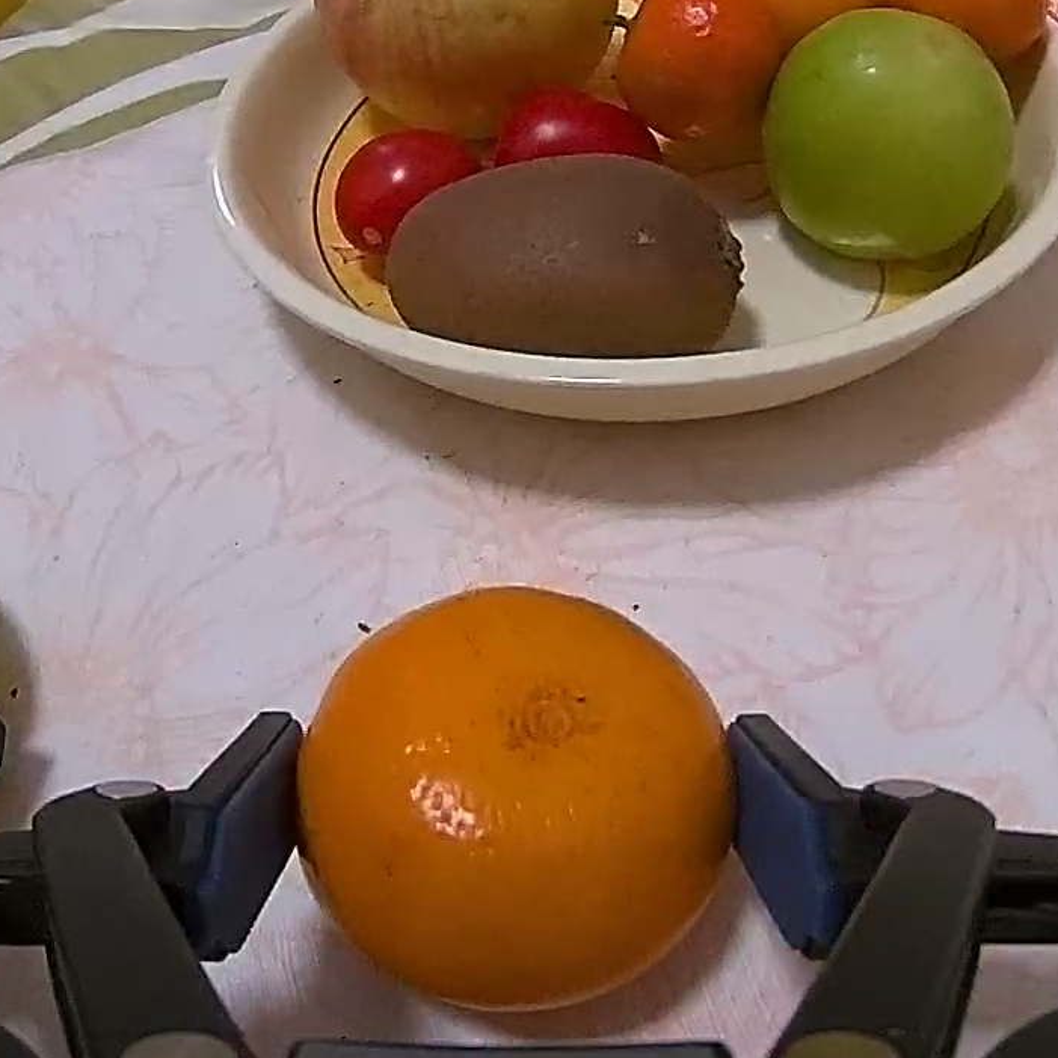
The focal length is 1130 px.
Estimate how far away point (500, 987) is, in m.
0.118
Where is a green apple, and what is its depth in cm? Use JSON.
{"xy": [886, 109], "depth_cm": 19.9}
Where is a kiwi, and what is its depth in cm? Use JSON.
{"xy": [577, 252], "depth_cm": 19.3}
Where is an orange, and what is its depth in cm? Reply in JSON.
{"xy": [509, 770], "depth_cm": 11.8}
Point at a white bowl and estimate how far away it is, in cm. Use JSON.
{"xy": [778, 355], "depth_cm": 17.8}
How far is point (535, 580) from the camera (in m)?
0.199
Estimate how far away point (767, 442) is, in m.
0.210
